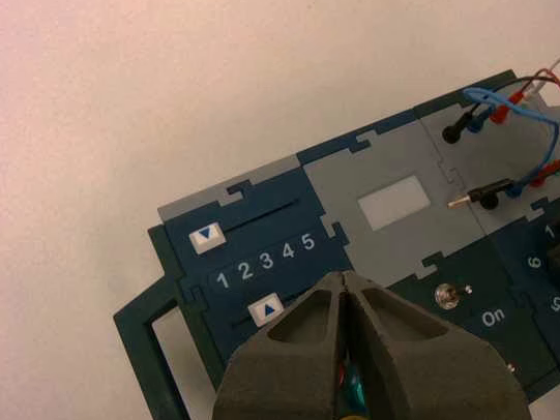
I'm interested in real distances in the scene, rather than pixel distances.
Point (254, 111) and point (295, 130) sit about 0.041 m from each other.
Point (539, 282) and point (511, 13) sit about 0.319 m from each other.
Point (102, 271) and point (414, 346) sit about 0.314 m from each other.
